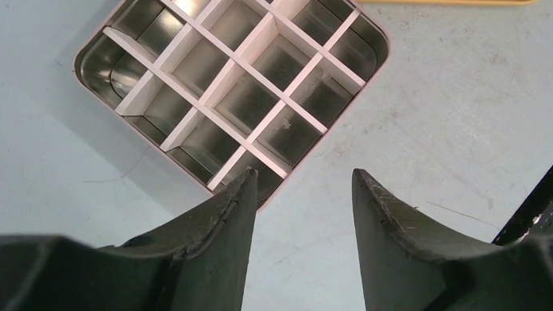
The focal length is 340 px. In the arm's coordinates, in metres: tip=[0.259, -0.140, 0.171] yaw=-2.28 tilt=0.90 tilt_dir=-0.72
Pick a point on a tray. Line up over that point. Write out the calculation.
Tray: pixel (233, 55)
Going straight down, the gripper lands at: (303, 159)
Offset right in the picture ≈ -0.053 m
Offset up in the picture ≈ 0.078 m
Picture right, in the arm's axes = (cos(yaw), sin(yaw)) = (cos(-2.28), sin(-2.28)) = (-0.651, -0.759)
Picture up, in the arm's axes = (-sin(yaw), cos(yaw)) = (0.759, -0.651)
Move = offset right × picture right + offset up × picture up = -0.053 × (-0.651, -0.759) + 0.078 × (0.759, -0.651) = (0.094, -0.011) m
New position = tip + move = (0.259, -0.140) + (0.094, -0.011) = (0.353, -0.151) m
Distance to move = √(0.094² + (-0.011)²) = 0.095 m
Lined up before the move (within 0.02 m)? 0.095 ≥ 0.02, so no
